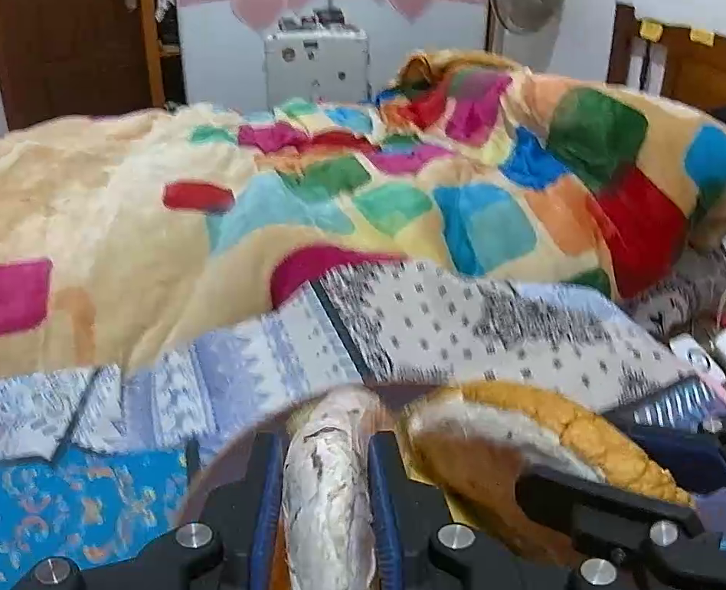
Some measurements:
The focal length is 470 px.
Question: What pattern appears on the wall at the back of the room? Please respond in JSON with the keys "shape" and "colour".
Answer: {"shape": "hearts", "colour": "pink"}

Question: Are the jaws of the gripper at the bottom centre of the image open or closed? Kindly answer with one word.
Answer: Open

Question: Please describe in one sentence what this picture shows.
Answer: In a bedroom, black gripper jaws are positioned around a pale, elongated item in a round container beside a yellow-orange object, with a bed covered in colourful bedding and a pale case in the background.

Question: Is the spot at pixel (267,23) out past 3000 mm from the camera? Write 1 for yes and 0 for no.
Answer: 0

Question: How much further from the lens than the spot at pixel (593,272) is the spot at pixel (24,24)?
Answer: approx. 1143 mm

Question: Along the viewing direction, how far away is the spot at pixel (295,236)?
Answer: approx. 394 mm

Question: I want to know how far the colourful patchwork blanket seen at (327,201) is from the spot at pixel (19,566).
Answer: approx. 464 mm

